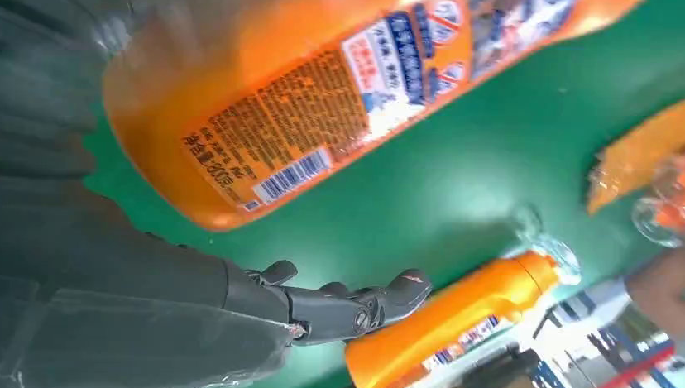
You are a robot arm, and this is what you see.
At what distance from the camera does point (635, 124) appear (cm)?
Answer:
roughly 35.2 cm
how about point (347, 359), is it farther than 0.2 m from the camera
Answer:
yes
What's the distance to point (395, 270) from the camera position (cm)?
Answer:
roughly 37.6 cm
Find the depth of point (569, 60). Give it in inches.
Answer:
roughly 9.9 in
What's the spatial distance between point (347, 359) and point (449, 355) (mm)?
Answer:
roughly 117 mm
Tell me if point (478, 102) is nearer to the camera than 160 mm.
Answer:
no
